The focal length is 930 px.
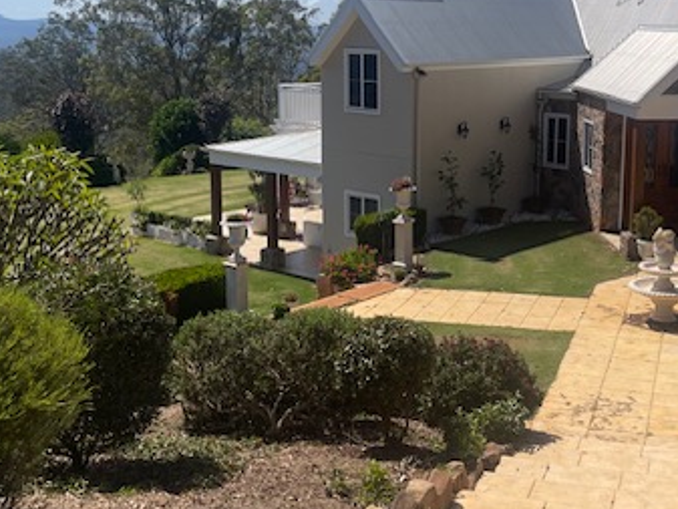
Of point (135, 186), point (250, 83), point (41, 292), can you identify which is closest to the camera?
point (41, 292)

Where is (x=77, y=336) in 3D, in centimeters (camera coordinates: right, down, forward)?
(-188, 58, 712)

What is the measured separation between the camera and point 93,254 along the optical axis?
12543 mm

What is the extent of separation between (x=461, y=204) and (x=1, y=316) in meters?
16.5

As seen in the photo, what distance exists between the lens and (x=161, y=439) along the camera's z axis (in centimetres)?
984

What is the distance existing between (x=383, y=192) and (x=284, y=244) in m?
4.47

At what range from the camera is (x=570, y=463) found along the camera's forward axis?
9.76 m

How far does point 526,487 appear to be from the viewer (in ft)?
28.4

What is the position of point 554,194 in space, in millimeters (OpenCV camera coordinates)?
(5524, -1539, 23369)

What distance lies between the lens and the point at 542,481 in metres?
8.92

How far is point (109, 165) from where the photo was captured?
42.1 meters

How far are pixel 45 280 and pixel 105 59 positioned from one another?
4882cm

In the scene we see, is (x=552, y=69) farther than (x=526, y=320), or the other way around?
(x=552, y=69)

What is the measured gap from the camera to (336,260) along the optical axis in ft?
64.5

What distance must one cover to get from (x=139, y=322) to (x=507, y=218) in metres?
15.4

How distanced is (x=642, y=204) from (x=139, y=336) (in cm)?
1465

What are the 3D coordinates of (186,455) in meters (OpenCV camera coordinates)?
(-1.40, 1.86, 9.08)

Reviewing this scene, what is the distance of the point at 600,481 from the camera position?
9.04 metres

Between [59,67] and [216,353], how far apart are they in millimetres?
58594

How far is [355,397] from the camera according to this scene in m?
9.69

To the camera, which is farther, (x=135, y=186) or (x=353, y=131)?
(x=135, y=186)

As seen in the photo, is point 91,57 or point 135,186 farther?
point 91,57

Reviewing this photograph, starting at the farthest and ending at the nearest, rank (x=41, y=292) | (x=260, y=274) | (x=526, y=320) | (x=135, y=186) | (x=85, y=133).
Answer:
(x=85, y=133)
(x=135, y=186)
(x=260, y=274)
(x=526, y=320)
(x=41, y=292)
